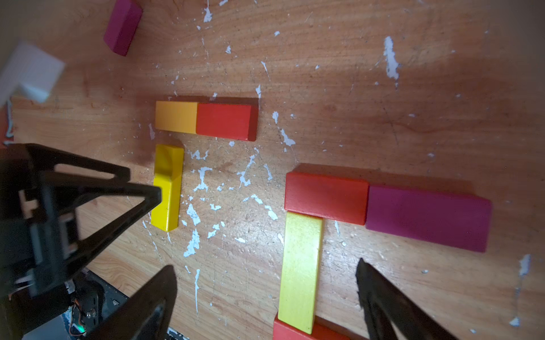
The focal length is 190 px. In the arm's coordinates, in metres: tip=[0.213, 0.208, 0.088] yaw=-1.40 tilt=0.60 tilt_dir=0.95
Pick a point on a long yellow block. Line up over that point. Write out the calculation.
Long yellow block: at (300, 271)
Where the gripper would land: (301, 231)
Offset right in the image ≈ -0.001 m
Offset up in the image ≈ -0.030 m
Image right, in the arm's axes = (cos(yaw), sin(yaw)) = (cos(-1.40), sin(-1.40)) = (0.170, -0.985)
Image up, in the arm's axes = (-sin(yaw), cos(yaw)) = (0.985, 0.170)
Move = offset right × image right + offset up × image up = -0.001 × (0.170, -0.985) + (-0.030) × (0.985, 0.170) = (-0.030, -0.004) m
New position = tip + move = (0.213, 0.208) + (-0.030, -0.004) = (0.183, 0.204) m
Distance to move = √((-0.030)² + (-0.004)²) = 0.030 m
Lined up before moving (within 0.02 m)? 0.030 ≥ 0.02, so no
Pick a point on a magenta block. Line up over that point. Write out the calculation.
Magenta block: at (122, 26)
Where the gripper would land: (301, 231)
Offset right in the image ≈ -0.222 m
Offset up in the image ≈ 0.201 m
Image right, in the arm's axes = (cos(yaw), sin(yaw)) = (cos(-1.40), sin(-1.40)) = (0.170, -0.985)
Image up, in the arm's axes = (-sin(yaw), cos(yaw)) = (0.985, 0.170)
Move = offset right × image right + offset up × image up = -0.222 × (0.170, -0.985) + 0.201 × (0.985, 0.170) = (0.160, 0.253) m
New position = tip + move = (0.213, 0.208) + (0.160, 0.253) = (0.373, 0.461) m
Distance to move = √(0.160² + 0.253²) = 0.299 m
Lined up before moving (within 0.02 m)? 0.299 ≥ 0.02, so no
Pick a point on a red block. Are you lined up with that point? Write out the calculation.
Red block: at (326, 197)
Where the gripper would land: (301, 231)
Offset right in the image ≈ 0.018 m
Offset up in the image ≈ 0.027 m
Image right, in the arm's axes = (cos(yaw), sin(yaw)) = (cos(-1.40), sin(-1.40)) = (0.170, -0.985)
Image up, in the arm's axes = (-sin(yaw), cos(yaw)) = (0.985, 0.170)
Move = offset right × image right + offset up × image up = 0.018 × (0.170, -0.985) + 0.027 × (0.985, 0.170) = (0.030, -0.013) m
New position = tip + move = (0.213, 0.208) + (0.030, -0.013) = (0.243, 0.195) m
Distance to move = √(0.030² + (-0.013)²) = 0.033 m
Lined up (within 0.02 m)? 0.033 ≥ 0.02, so no
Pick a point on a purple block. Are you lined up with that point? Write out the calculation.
Purple block: at (427, 217)
Where the gripper would land: (301, 231)
Offset right in the image ≈ 0.078 m
Offset up in the image ≈ 0.021 m
Image right, in the arm's axes = (cos(yaw), sin(yaw)) = (cos(-1.40), sin(-1.40)) = (0.170, -0.985)
Image up, in the arm's axes = (-sin(yaw), cos(yaw)) = (0.985, 0.170)
Move = offset right × image right + offset up × image up = 0.078 × (0.170, -0.985) + 0.021 × (0.985, 0.170) = (0.034, -0.073) m
New position = tip + move = (0.213, 0.208) + (0.034, -0.073) = (0.247, 0.135) m
Distance to move = √(0.034² + (-0.073)²) = 0.081 m
Lined up (within 0.02 m)? 0.081 ≥ 0.02, so no
